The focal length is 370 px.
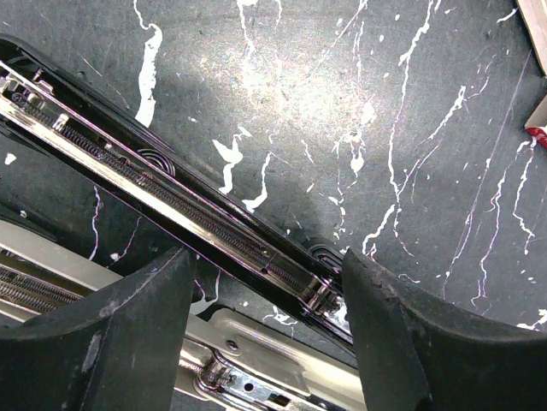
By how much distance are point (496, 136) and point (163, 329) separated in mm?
170

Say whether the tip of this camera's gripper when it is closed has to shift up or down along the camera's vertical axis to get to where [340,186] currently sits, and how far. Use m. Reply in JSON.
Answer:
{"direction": "up", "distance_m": 0.028}

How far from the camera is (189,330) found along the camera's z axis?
0.139 metres

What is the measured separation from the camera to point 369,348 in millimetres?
106

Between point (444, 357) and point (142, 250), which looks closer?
point (444, 357)

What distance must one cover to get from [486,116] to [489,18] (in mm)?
42

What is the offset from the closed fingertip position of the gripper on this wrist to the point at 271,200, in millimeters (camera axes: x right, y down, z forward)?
(2, -21, 12)

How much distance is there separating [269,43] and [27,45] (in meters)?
0.087

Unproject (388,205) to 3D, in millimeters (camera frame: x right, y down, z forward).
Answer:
(54, 0, 174)

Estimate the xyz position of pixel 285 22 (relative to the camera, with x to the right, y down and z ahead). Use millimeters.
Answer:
(5, -71, 145)

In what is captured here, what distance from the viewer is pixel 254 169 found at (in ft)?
0.513

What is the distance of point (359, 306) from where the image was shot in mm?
118

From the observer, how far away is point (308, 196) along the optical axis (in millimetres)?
164

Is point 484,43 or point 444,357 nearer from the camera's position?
point 444,357

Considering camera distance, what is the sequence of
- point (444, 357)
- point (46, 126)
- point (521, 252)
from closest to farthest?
point (444, 357)
point (46, 126)
point (521, 252)

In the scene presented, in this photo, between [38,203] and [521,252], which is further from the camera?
[521,252]

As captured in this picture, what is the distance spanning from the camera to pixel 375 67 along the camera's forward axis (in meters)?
0.156

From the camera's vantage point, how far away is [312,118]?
0.156 m

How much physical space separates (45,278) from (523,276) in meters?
0.232

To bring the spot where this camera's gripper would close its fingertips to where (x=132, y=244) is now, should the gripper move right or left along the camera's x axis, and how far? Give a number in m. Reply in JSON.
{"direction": "left", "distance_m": 0.056}

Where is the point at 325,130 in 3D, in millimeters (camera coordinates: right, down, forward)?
(22, -32, 159)

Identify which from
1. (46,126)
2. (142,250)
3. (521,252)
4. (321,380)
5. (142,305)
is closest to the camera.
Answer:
(142,305)

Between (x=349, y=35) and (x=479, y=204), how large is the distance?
0.344ft

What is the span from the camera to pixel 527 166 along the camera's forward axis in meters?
0.185

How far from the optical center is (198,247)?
0.154 meters

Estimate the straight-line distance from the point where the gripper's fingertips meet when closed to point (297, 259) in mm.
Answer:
18

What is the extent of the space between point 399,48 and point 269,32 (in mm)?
56
